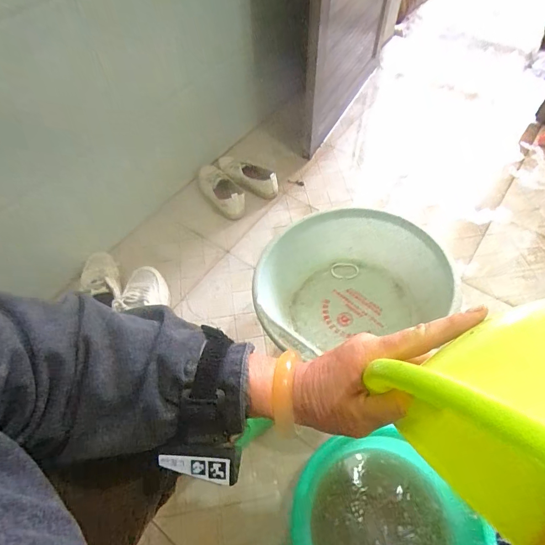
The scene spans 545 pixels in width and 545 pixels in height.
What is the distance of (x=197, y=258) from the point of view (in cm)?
113.5

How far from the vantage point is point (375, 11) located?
127.9 centimetres

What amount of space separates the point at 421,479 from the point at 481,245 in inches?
28.48

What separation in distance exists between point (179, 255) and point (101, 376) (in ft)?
2.82

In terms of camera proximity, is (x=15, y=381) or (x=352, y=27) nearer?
(x=15, y=381)

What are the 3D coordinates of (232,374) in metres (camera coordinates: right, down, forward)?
(-0.033, 0.083, 0.298)

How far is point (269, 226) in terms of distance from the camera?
3.855ft

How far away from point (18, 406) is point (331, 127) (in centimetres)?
137.6

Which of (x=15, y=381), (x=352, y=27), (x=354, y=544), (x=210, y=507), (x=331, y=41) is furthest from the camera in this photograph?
(x=352, y=27)

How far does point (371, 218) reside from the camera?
728 mm

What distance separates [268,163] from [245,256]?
457mm

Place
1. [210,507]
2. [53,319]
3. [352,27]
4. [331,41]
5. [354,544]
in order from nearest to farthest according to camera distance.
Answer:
[53,319], [354,544], [210,507], [331,41], [352,27]

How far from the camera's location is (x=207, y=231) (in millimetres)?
1180

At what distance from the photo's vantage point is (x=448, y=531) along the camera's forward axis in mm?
688

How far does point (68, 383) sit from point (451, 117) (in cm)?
173.1

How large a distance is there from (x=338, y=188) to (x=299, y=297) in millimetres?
628

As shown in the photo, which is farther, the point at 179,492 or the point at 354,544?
the point at 179,492

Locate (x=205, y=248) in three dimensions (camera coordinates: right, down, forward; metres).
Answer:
(-0.215, -0.076, 1.160)

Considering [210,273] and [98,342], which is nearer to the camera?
[98,342]

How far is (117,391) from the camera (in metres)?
0.29

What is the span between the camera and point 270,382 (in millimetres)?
299

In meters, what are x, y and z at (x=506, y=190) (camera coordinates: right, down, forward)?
(0.816, -0.288, 1.263)

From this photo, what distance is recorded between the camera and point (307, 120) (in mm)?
1242
